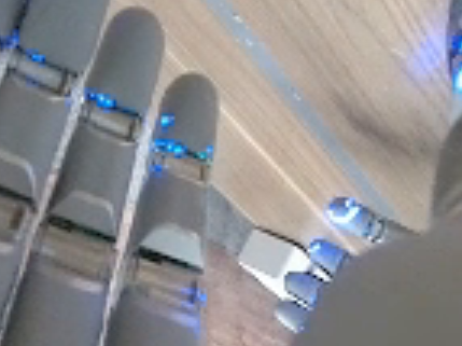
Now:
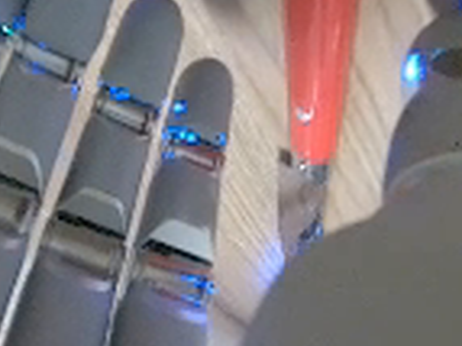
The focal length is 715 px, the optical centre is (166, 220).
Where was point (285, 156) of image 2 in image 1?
out of view
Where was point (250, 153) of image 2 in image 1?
out of view
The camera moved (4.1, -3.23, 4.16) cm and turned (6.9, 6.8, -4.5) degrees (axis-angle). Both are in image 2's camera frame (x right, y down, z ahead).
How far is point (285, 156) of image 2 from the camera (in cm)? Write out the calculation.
Same point in image 1: out of view, so can't triangulate
Depth: about 22.3 cm
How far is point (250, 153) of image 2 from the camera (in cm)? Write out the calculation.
Same point in image 1: out of view, so can't triangulate
Depth: about 23.9 cm
